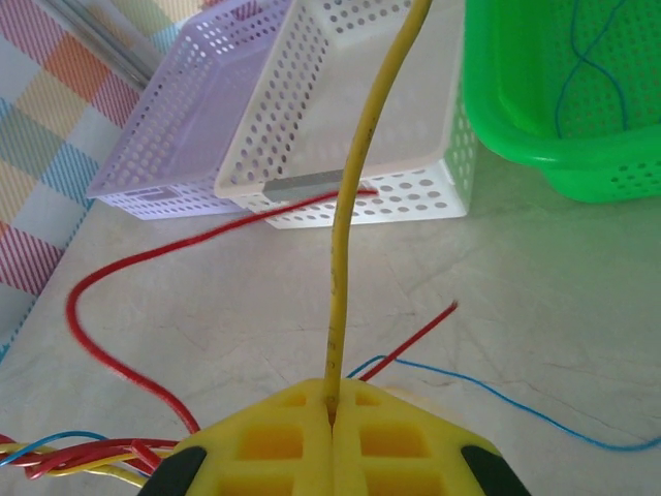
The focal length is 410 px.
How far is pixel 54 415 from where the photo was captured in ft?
1.53

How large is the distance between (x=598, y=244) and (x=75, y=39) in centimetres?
87.6

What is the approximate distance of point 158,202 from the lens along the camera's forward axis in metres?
0.48

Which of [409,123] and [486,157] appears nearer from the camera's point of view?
[486,157]

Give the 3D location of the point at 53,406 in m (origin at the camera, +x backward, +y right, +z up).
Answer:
(-0.476, -0.323, -0.186)

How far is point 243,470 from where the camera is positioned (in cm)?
5.9

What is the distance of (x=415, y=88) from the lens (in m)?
0.40

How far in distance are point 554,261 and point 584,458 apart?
11.3cm

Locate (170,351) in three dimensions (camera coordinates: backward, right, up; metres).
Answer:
(-0.411, -0.157, -0.104)

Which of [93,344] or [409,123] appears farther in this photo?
[93,344]

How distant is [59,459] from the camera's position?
14.0 centimetres

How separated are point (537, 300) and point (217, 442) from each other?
240 mm

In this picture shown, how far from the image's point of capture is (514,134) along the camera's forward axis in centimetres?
20.4

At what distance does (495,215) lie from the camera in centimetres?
29.5

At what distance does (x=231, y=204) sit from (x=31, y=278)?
1.548 ft

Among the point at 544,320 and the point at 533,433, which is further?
the point at 544,320

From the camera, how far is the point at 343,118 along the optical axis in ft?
1.44
